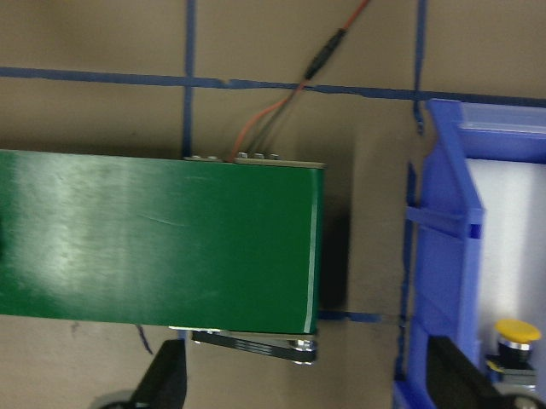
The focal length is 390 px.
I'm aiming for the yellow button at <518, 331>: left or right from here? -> right
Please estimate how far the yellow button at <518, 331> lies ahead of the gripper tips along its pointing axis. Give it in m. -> around 0.207 metres
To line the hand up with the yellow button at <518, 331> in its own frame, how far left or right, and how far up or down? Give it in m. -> right by 0.219 metres / down by 0.083 metres
